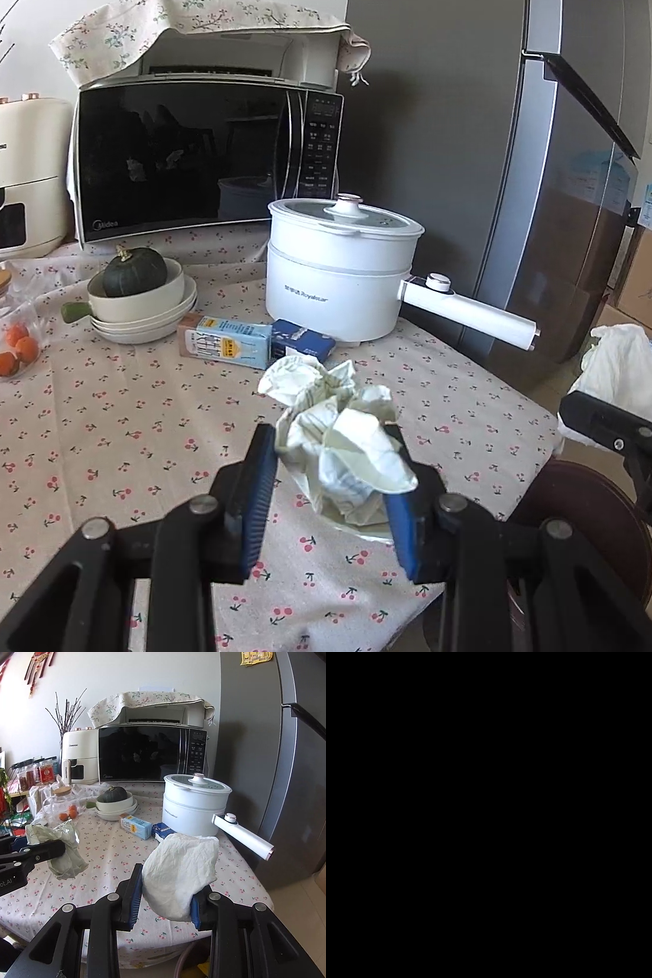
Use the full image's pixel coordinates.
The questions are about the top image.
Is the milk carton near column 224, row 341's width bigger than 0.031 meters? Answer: Yep
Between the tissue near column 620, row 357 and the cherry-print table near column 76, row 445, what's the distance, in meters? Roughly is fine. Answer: 0.44 meters
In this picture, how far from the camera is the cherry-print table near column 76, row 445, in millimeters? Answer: 300 millimeters
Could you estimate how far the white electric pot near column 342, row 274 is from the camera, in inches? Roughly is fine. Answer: 18 inches
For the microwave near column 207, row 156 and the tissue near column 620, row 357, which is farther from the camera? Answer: The microwave
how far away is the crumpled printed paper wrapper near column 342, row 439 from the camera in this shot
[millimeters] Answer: 98 millimeters
